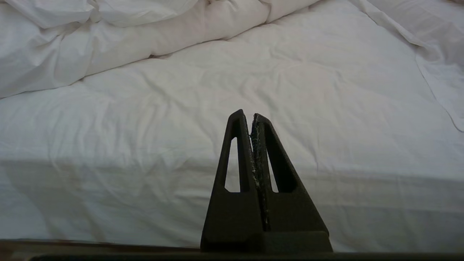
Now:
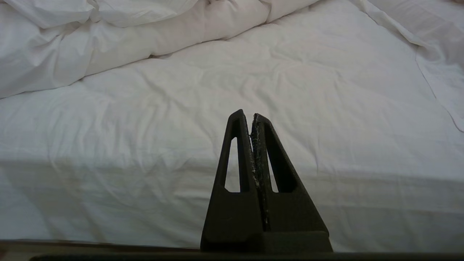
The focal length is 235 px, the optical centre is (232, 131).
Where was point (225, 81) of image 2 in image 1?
[225, 81]
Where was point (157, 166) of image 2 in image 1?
[157, 165]
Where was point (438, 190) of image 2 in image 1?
[437, 190]
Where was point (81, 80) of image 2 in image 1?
[81, 80]
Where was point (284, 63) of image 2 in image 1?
[284, 63]
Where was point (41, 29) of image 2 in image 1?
[41, 29]
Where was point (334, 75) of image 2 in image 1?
[334, 75]
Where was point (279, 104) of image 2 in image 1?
[279, 104]
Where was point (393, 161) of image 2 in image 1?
[392, 161]
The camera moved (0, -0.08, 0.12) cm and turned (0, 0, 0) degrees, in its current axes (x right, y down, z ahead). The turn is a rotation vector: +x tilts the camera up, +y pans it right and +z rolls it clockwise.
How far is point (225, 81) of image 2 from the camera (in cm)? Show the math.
Match in image 1: (225, 81)
Lens distortion: small
Corrected for the turn = (225, 81) rotated by (0, 0, 0) degrees = (225, 81)
Parallax in x = 225 - 225 = 0 px, too small to triangulate
Depth ≈ 48.3 cm
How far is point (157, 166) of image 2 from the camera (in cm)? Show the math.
Match in image 1: (157, 165)
Lens distortion: small
Corrected for the turn = (157, 165) rotated by (0, 0, 0) degrees = (157, 165)
Parallax in y = 165 - 166 = -1 px, too small to triangulate
Depth ≈ 36.3 cm
